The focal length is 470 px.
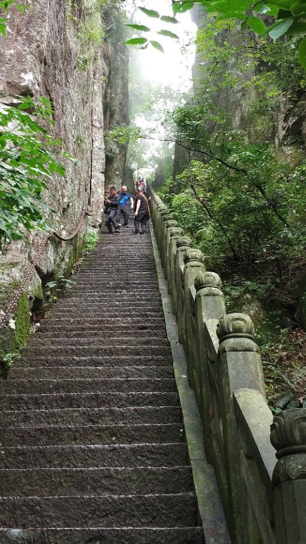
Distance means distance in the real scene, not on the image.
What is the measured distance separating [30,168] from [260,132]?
40.2 feet

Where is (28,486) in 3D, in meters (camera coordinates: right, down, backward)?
(-0.82, 1.41, -3.20)

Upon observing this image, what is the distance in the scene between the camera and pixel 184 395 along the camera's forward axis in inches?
160

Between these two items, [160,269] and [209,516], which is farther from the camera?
[160,269]

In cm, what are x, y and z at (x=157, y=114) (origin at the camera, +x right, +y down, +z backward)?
(30, -1000, -2952)

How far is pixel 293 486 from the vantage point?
1457 millimetres

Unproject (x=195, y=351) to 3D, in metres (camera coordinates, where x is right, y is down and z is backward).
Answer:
(0.35, 0.66, -3.98)

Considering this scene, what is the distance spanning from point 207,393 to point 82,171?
8.60 metres

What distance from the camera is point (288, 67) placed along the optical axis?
7827 mm

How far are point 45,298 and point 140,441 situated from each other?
366 centimetres

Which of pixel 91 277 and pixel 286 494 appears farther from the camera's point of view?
pixel 91 277

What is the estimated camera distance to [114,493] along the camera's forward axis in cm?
313

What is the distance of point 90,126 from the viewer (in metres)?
14.3

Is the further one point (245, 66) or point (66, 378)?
point (245, 66)

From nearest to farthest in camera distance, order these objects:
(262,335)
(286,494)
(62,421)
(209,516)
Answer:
(286,494)
(209,516)
(62,421)
(262,335)

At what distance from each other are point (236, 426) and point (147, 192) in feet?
91.5

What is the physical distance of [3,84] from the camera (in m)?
6.03

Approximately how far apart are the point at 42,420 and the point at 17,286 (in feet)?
6.81

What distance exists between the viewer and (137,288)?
812 centimetres

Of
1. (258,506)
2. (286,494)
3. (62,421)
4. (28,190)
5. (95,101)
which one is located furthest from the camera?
(95,101)

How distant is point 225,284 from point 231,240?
78 cm

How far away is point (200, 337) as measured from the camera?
11.7 ft

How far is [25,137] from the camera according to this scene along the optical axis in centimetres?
331
